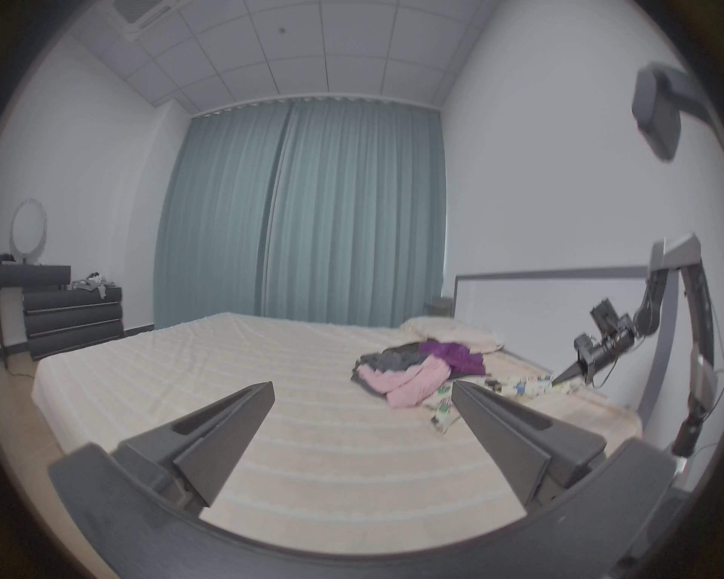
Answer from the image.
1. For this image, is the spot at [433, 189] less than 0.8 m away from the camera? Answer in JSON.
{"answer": false}
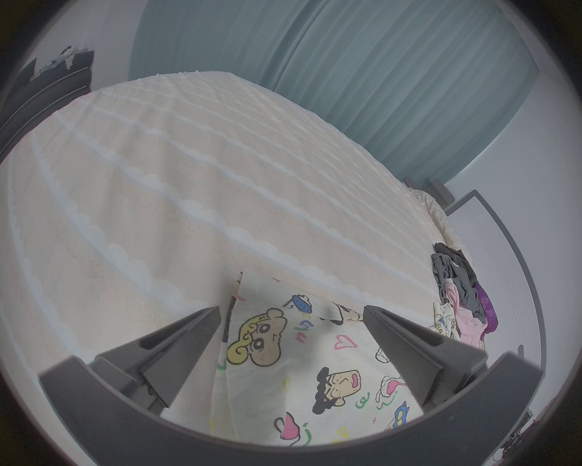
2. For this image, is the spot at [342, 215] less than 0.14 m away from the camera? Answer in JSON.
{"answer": false}
